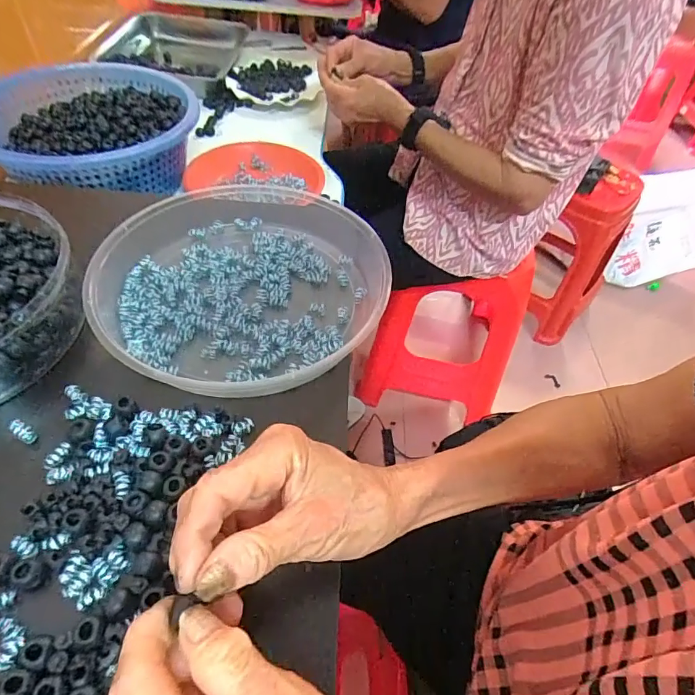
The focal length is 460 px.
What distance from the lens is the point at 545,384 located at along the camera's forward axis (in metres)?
1.47

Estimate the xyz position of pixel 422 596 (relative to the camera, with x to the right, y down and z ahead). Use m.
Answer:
(0.077, 0.256, 0.468)

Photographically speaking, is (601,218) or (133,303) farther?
(601,218)

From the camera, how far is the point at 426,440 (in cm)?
119.1

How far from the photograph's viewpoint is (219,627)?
7.08 inches

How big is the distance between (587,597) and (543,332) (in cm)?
125.1

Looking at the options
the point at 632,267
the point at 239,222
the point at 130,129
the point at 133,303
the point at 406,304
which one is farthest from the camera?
the point at 632,267

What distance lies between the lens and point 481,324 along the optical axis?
143.8 cm

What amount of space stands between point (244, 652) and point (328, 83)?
0.72 m

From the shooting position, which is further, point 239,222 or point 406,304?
point 406,304

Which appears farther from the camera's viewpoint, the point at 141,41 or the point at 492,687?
the point at 141,41

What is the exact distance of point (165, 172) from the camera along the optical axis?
608mm

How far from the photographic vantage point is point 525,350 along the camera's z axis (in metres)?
1.50

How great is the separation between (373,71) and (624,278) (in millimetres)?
1283

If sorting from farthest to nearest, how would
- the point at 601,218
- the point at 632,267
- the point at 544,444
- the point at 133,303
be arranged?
the point at 632,267
the point at 601,218
the point at 133,303
the point at 544,444

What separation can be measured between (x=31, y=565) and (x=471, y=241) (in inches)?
28.11

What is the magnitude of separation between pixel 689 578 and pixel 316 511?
17.5 centimetres

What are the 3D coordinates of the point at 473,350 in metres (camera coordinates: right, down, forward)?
(0.393, 0.009, 1.421)

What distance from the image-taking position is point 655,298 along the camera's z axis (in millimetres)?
1613

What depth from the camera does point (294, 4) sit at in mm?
1028

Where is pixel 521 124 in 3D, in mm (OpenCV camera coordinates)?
(228, -292, 596)

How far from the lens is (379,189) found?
897 mm

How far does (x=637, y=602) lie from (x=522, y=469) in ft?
0.31
